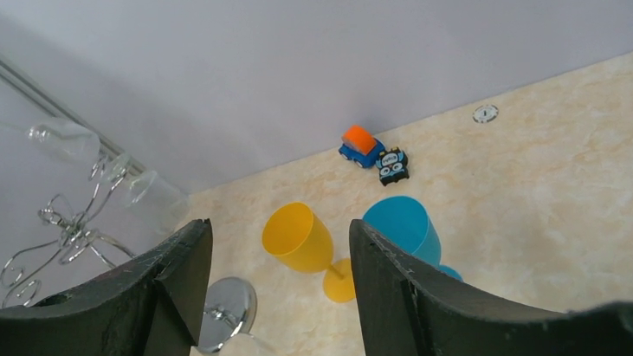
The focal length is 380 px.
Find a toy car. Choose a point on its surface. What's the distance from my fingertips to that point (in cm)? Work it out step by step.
Where the fingertips would meet: at (277, 227), depth ~ 14.9 cm
Toy car: at (359, 149), depth ~ 69.5 cm
Ahead = object depth - fingertip depth = 69.5 - 14.9 = 54.6 cm
Right of the fingertips ~ 13.7 cm
Down from the fingertips ~ -6.9 cm
Total distance = sqrt(ahead**2 + right**2 + down**2) = sqrt(54.6**2 + 13.7**2 + (-6.9)**2) = 56.7 cm
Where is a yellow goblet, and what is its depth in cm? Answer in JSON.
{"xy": [301, 249], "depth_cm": 47.6}
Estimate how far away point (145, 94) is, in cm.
80.1
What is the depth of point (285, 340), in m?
0.59
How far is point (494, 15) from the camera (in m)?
0.56
